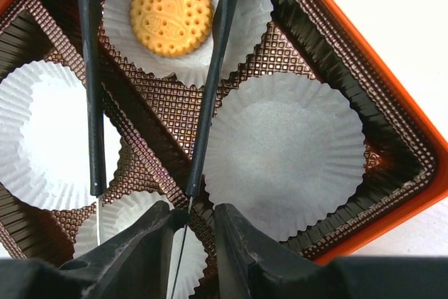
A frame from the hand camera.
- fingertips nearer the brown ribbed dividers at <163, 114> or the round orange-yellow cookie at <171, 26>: The brown ribbed dividers.
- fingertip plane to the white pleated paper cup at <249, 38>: 2.9 in.
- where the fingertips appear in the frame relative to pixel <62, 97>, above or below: Below.
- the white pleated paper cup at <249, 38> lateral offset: 1.2 in right.
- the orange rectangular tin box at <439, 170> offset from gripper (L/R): 4.1 in right.
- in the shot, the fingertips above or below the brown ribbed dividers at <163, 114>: Below.
